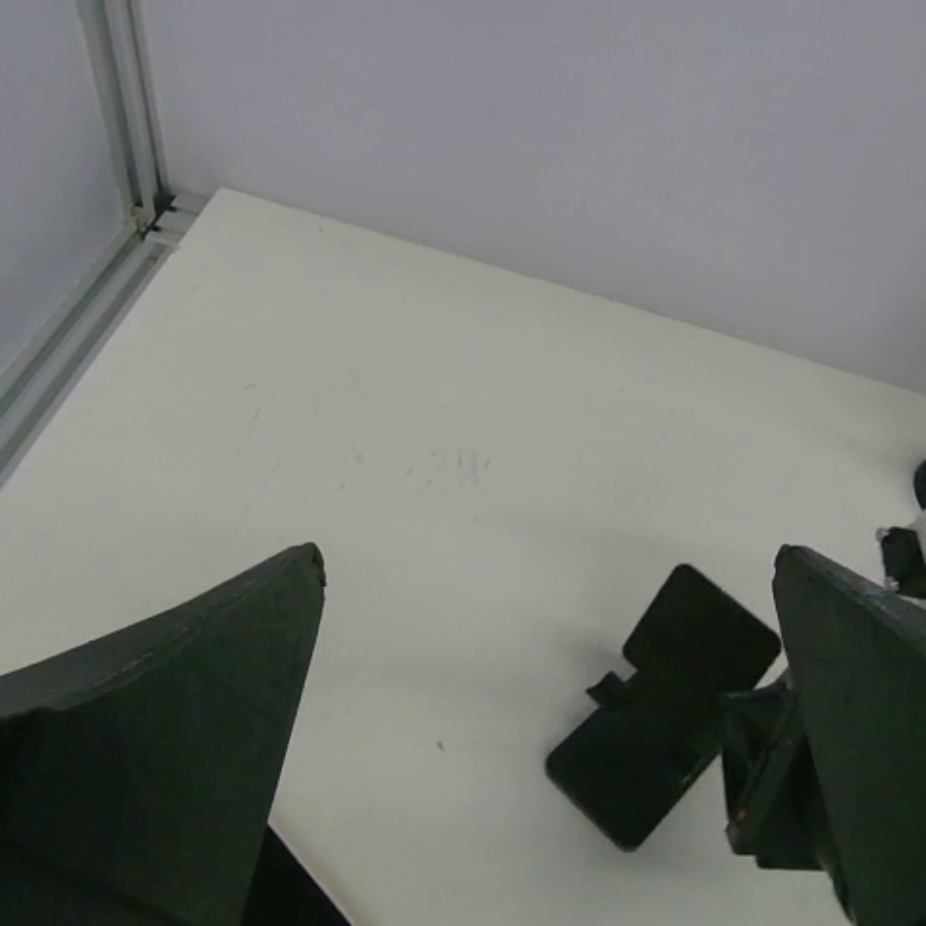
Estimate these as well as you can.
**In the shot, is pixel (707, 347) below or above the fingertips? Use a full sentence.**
Pixel (707, 347) appears above the fingertips in the shot.

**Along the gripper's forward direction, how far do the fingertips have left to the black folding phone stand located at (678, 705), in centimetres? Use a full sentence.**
Looking down the gripper's axis, the fingertips are behind the black folding phone stand located at (678, 705) by 7.7 centimetres.

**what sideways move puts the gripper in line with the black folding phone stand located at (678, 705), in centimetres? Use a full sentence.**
The left-right offset of the black folding phone stand located at (678, 705) with respect to the end effector is 6.6 centimetres to the right.

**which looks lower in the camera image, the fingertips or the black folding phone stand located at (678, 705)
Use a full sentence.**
In the camera image, the black folding phone stand located at (678, 705) appears lower than the fingertips.

